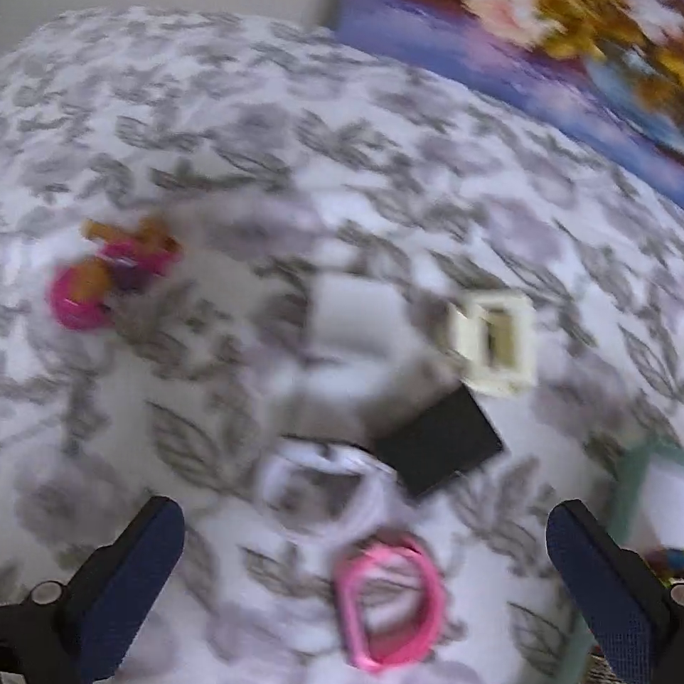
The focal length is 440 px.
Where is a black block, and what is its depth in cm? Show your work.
Position in the image: (440, 447)
Edges: (396, 472), (486, 415)
Apparent size = √((486 - 396)² + (472 - 415)²) = 107 px
Physical size ≈ 4.9 cm
Distance = focal length · physical size / apparent size = 440 · 4.9 / 107 = 20.1 cm
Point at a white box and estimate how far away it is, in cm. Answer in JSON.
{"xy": [355, 319], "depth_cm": 21.0}
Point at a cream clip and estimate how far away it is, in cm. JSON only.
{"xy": [493, 348], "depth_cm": 21.9}
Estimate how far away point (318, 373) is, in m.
0.225
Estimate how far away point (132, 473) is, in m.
0.195
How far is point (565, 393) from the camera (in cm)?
23.6
